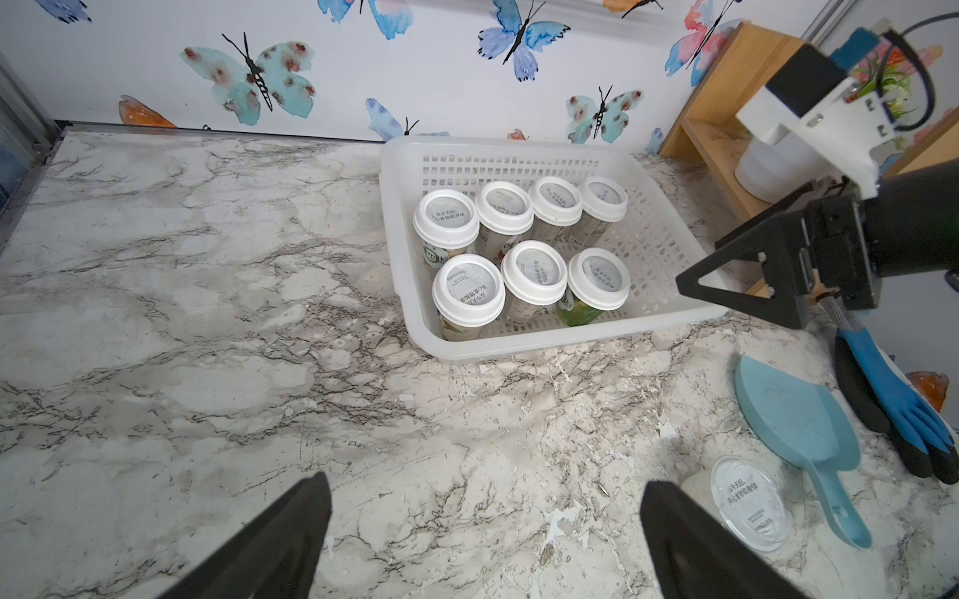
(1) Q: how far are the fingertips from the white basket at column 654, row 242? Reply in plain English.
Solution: Approximately 39.9 centimeters.
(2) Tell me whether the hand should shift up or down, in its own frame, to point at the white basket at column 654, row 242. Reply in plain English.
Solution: Shift down.
